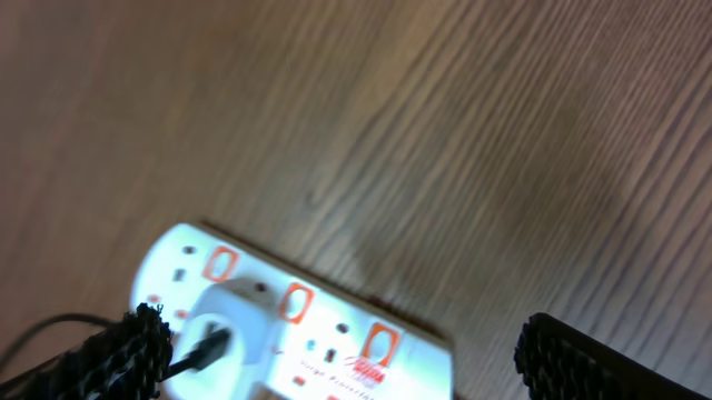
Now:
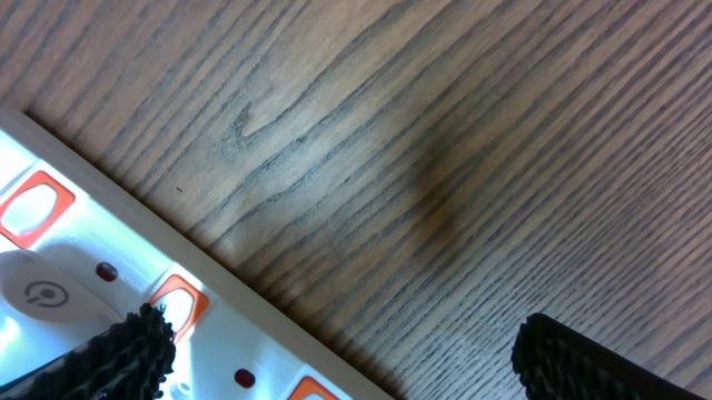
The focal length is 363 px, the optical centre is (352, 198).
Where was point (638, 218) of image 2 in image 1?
[540, 188]
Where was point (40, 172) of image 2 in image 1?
[220, 246]
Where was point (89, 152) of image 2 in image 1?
[235, 234]
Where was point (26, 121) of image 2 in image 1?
[204, 226]
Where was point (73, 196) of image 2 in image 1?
[238, 254]
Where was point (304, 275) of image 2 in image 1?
[362, 272]
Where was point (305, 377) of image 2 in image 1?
[375, 322]
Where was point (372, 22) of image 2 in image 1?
[363, 129]
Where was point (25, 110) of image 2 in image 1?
[201, 221]
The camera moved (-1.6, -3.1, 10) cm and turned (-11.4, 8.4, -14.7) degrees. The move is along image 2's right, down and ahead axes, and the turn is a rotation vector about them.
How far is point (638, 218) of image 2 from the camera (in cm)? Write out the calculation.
Same point in image 1: (540, 188)
Lens distortion: small
Corrected for the turn = (540, 188) rotated by (11.4, -8.4, 14.7) degrees = (485, 158)
Parallax in x = 485 - 638 = -153 px
Pixels from centre = 485 - 352 = 133 px
Depth = (focal length * move right - pixels from centre * move ahead) / parallax = (363 * (-1.6) - 133 * 10) / (-153) = (-580.8 - 1330) / (-153) = -1910.8 / (-153) = 12.5 cm
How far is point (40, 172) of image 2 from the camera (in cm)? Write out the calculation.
Same point in image 1: (220, 246)
Lens distortion: small
Corrected for the turn = (220, 246) rotated by (11.4, -8.4, 14.7) degrees = (157, 130)
Parallax in x = 157 - 40 = 117 px
Pixels from centre = 157 - 352 = -195 px
Depth = (focal length * move right - pixels from centre * move ahead) / parallax = (363 * (-1.6) - (-195) * 10) / 117 = (-580.8 - (-1950)) / 117 = 1369.2 / 117 = 11.7 cm
